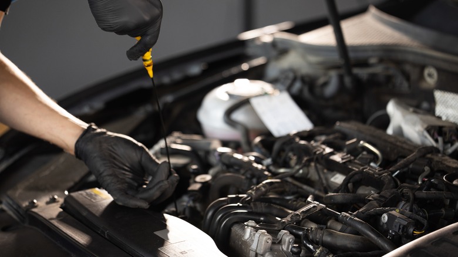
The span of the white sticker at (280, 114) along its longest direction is 0.15 metres.
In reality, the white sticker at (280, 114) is 0.09 metres wide.
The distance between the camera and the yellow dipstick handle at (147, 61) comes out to 1.42 metres.
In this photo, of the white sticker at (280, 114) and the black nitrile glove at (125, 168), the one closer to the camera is the black nitrile glove.
